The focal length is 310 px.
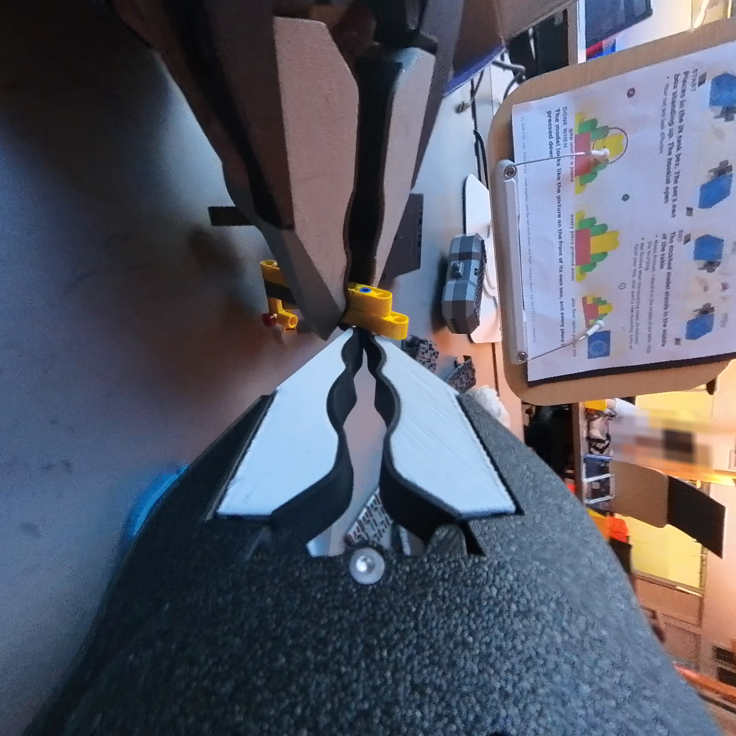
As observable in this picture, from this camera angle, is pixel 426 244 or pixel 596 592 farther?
pixel 426 244

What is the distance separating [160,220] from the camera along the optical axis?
0.13m

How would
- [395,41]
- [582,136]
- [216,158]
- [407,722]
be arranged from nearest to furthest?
[407,722], [395,41], [216,158], [582,136]

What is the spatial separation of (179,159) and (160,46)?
89mm

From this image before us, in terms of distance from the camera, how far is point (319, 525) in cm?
7.0

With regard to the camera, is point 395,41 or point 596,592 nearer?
point 596,592

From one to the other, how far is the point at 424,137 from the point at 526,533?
128 millimetres

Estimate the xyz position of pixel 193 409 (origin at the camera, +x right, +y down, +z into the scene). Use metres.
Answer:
(-0.080, 0.019, 0.142)

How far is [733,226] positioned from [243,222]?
45.1cm

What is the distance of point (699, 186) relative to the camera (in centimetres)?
29.6

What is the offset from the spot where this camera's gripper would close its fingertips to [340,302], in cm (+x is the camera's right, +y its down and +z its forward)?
(-1.0, -1.2, -3.2)

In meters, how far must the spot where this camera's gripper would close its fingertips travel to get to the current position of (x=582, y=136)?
0.33

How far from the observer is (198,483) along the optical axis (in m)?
0.07

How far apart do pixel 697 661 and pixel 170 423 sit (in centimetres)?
800.0

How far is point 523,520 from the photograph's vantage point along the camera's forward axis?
6.3 cm

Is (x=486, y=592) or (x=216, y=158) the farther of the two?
(x=216, y=158)

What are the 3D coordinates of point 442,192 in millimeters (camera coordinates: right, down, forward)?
(86, -201, 354)

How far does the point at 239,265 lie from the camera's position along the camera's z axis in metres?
0.16

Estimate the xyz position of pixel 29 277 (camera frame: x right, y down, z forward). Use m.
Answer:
(-0.111, -0.030, 0.101)

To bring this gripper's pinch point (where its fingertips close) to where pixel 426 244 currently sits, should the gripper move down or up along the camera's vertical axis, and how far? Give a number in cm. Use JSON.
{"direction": "up", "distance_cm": 11.6}

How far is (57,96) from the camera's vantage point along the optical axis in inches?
4.17

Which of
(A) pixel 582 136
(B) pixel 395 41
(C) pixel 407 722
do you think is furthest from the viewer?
(A) pixel 582 136

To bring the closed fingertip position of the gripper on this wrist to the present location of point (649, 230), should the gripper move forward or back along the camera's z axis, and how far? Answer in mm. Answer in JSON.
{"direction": "forward", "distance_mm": 159}

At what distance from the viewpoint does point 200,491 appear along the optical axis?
6.7 centimetres

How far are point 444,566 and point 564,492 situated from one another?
0.04m

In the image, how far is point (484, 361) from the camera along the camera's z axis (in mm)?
477

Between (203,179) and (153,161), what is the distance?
21 mm
